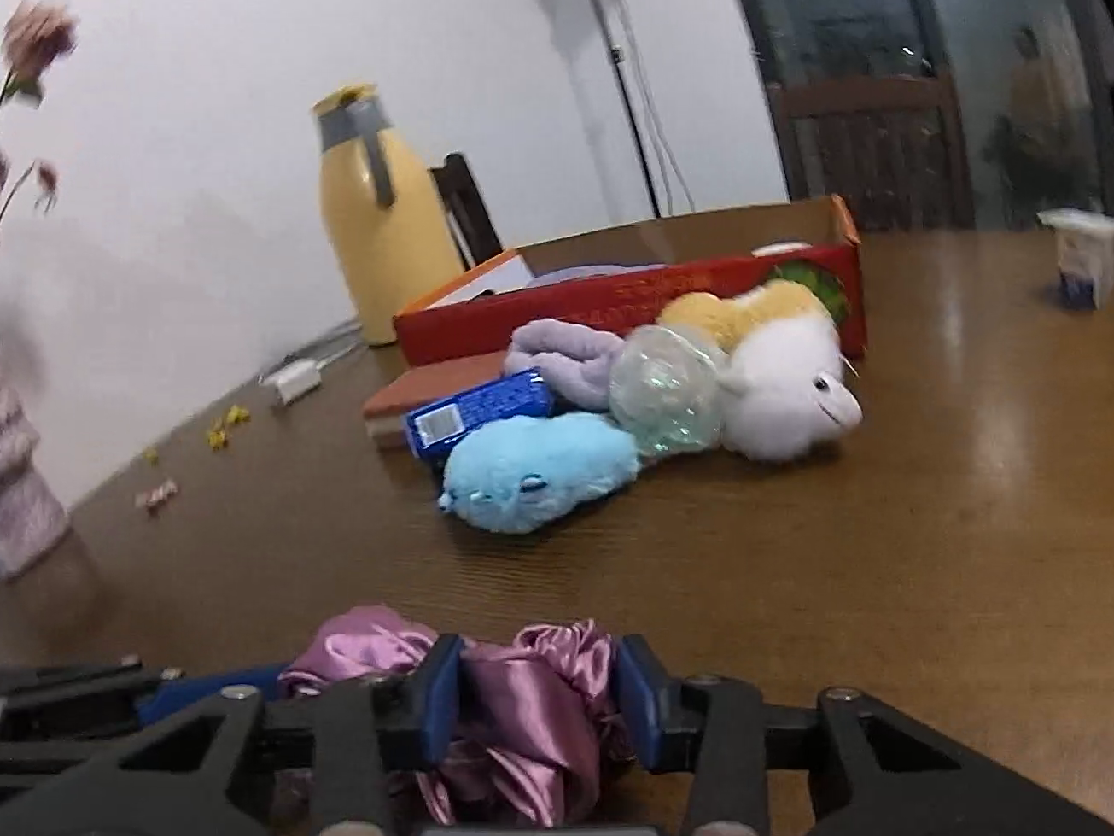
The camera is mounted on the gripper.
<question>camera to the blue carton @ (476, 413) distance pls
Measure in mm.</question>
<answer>322mm</answer>
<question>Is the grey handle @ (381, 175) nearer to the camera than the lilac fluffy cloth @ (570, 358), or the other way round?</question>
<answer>The lilac fluffy cloth</answer>
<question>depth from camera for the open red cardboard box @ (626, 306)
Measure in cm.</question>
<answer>38cm</answer>
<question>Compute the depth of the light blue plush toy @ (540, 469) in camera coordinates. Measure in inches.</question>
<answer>10in</answer>
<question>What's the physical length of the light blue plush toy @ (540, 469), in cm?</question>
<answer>9cm</answer>
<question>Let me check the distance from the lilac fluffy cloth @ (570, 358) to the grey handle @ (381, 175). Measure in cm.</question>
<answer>42cm</answer>
